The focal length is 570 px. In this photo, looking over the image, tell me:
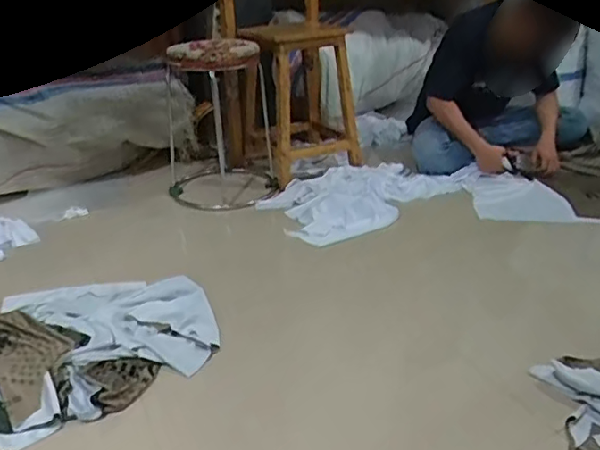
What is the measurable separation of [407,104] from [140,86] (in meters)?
1.002

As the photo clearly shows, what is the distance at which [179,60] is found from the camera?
1480mm

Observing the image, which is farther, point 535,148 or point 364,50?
point 364,50

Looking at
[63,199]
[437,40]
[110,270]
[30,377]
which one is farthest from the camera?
[437,40]

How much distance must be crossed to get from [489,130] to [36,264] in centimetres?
139.5

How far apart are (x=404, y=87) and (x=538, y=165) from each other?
0.666 m

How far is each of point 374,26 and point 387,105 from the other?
1.267 feet

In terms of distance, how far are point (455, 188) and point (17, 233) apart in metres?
1.237

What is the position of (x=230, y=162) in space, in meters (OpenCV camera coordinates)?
(-0.230, -0.210, 1.892)

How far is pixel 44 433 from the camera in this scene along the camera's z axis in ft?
3.081

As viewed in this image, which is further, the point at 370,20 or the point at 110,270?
the point at 370,20

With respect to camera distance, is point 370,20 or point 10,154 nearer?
point 10,154

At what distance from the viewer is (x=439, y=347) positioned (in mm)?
1389

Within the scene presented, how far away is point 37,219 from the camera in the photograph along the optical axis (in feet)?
5.284

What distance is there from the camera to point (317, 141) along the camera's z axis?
193.5 cm

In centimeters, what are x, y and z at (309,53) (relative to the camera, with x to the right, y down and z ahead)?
(2.9, -53.6, 177.2)

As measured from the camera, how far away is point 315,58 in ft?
5.842

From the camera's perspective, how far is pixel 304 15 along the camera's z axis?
178.7 centimetres

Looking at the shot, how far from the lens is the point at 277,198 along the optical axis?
169.3cm

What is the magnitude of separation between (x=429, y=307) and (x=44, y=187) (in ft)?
4.023

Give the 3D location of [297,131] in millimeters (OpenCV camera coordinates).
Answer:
(-8, -314, 1915)

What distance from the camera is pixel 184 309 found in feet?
3.960

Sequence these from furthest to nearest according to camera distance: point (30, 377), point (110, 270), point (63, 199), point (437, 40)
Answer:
1. point (437, 40)
2. point (63, 199)
3. point (110, 270)
4. point (30, 377)
